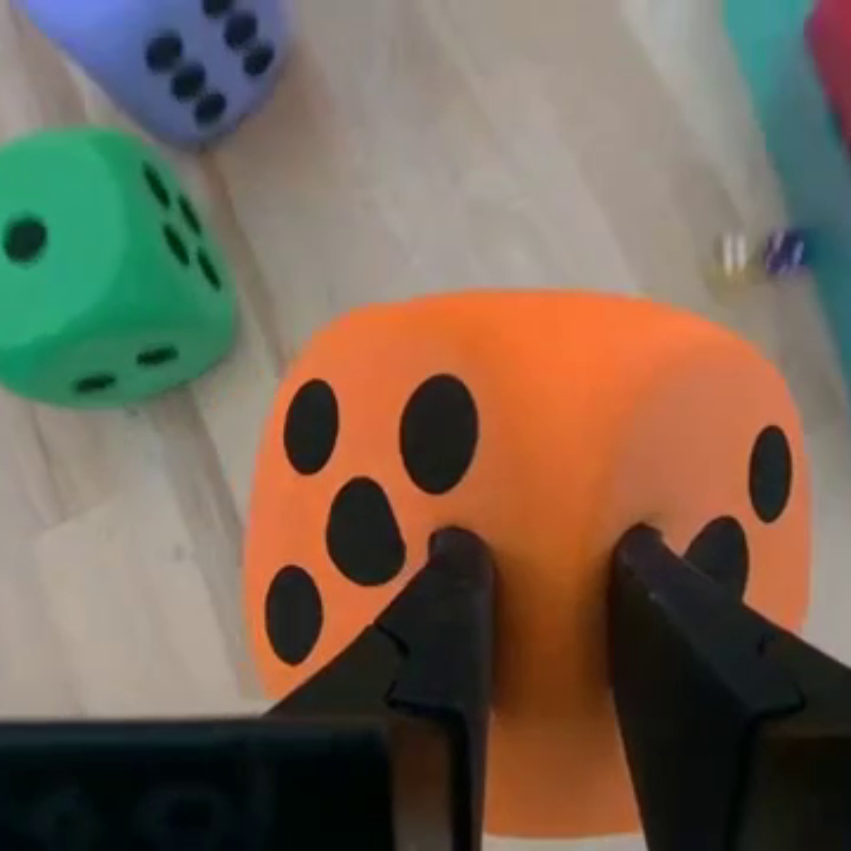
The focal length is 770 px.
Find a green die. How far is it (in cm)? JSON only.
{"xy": [81, 282], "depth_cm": 25.3}
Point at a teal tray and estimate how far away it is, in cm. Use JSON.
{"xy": [802, 121], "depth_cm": 28.4}
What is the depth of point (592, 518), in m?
0.097
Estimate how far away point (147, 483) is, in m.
0.325
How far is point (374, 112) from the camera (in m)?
0.333
